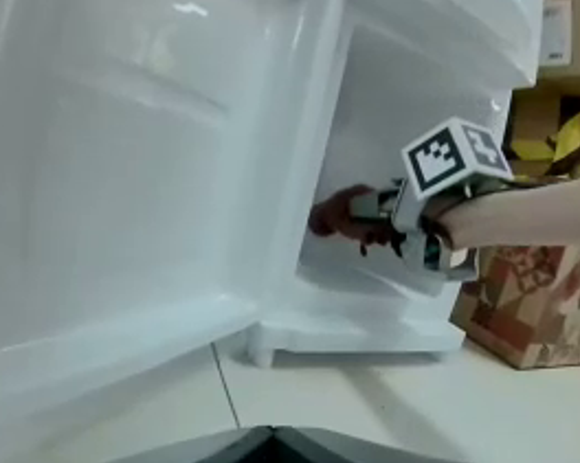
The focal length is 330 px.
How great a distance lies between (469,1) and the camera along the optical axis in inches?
11.52

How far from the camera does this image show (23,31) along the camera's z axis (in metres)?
0.12

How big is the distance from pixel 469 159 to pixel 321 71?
0.514 feet

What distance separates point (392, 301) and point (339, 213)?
136 millimetres

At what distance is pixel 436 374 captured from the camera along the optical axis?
1.263 ft

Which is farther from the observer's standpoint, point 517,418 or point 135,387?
point 517,418

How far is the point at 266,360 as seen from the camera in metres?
0.32

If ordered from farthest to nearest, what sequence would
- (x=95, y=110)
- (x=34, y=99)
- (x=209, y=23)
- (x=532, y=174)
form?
(x=532, y=174) → (x=209, y=23) → (x=95, y=110) → (x=34, y=99)

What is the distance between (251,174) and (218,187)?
1.28 inches

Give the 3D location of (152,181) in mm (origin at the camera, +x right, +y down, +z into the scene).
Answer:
(-92, -35, 213)

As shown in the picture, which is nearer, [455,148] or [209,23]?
[209,23]

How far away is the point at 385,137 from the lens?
1.782 feet

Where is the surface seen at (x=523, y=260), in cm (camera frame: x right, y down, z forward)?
(38.7, 4.1, 48.4)

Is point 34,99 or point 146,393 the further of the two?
point 146,393

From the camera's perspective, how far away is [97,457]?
0.545 feet

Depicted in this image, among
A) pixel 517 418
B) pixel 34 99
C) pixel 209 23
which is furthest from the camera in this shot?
pixel 517 418

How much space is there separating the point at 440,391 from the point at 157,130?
0.39m

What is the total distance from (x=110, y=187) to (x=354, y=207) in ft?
1.02

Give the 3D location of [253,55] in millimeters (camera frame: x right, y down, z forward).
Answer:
(-29, -145, 258)

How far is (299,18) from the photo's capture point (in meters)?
0.27

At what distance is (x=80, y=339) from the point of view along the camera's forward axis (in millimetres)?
171

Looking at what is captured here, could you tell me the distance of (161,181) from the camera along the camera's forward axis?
0.718ft

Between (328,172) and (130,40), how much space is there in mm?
383
